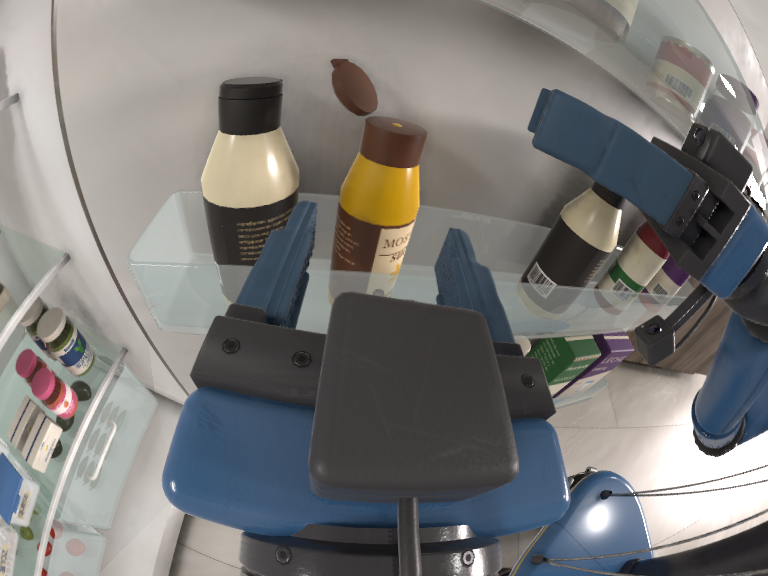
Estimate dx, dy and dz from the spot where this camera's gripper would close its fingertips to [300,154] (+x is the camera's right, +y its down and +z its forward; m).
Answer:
(-0.061, -0.074, 0.052)

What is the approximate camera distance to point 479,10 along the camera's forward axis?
0.14 meters

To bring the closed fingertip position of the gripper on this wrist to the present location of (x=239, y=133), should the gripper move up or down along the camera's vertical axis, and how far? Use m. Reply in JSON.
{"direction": "up", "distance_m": 0.054}

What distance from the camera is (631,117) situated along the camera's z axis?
0.19 metres

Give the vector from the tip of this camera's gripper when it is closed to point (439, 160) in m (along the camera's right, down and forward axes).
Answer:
(0.047, -0.076, 0.071)

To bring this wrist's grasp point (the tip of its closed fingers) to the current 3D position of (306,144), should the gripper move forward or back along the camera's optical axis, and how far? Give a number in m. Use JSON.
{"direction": "forward", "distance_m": 0.047}

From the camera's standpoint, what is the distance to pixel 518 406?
0.07 metres

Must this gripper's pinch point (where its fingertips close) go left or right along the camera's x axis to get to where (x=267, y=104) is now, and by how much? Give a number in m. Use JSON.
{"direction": "left", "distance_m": 0.058}

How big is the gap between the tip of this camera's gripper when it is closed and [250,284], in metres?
0.08

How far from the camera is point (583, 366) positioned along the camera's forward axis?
1.323ft

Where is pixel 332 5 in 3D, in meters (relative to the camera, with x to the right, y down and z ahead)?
(-0.033, -0.180, 0.131)

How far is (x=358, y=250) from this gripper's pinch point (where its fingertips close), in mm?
37

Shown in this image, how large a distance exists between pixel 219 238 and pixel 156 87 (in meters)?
0.14

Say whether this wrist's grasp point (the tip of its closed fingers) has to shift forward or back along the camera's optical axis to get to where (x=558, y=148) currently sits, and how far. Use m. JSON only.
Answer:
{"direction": "back", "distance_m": 0.054}

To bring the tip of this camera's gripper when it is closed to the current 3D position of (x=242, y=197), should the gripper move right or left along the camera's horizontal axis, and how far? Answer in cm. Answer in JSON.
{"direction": "left", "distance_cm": 7.5}

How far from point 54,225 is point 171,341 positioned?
0.883 feet

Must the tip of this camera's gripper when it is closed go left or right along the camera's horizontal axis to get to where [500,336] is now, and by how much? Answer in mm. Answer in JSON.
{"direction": "right", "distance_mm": 43}

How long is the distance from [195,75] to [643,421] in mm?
1849

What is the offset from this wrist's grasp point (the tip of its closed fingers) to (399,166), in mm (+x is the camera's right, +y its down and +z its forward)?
(11, -40, 0)

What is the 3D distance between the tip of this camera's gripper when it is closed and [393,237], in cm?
2.9
